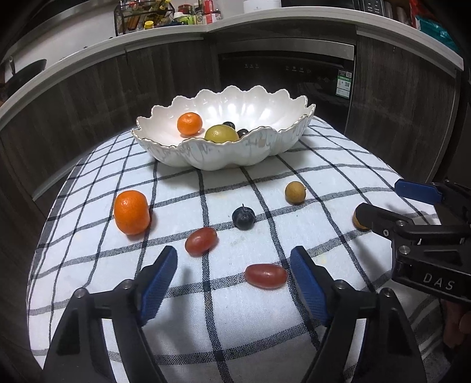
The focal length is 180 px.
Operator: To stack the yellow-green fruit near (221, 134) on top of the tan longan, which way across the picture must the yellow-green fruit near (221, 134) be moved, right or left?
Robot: Right
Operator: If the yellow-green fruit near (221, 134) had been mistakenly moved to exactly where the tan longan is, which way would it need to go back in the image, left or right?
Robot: Left
